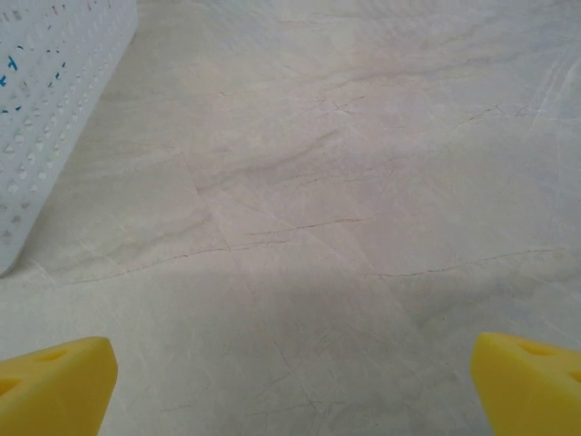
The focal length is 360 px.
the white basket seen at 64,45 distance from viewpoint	22.1 cm
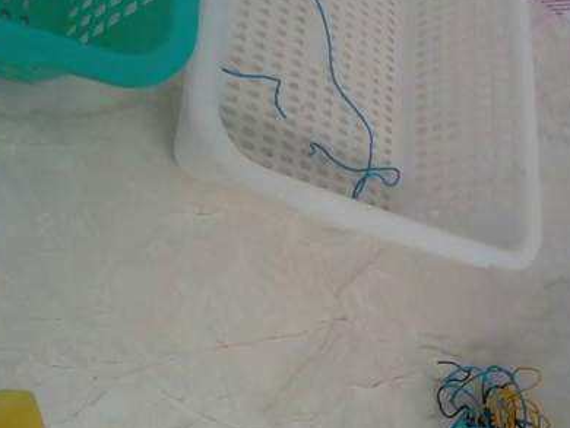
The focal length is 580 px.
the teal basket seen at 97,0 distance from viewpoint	28.8 cm
